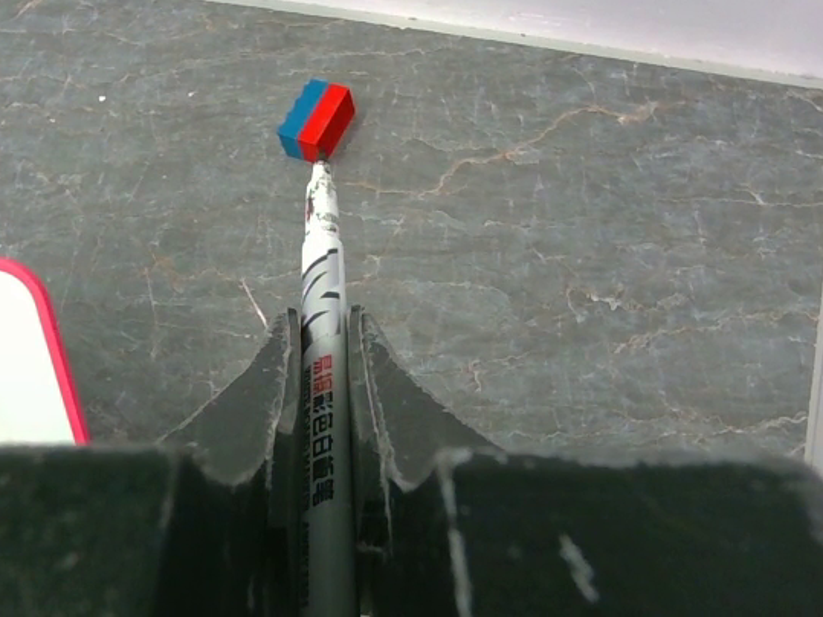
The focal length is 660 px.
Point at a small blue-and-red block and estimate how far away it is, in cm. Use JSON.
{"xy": [316, 121], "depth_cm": 55.8}
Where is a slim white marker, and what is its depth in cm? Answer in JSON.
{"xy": [321, 249], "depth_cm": 15.4}
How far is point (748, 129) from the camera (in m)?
0.51
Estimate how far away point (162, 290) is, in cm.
54.5
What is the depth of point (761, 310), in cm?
44.3
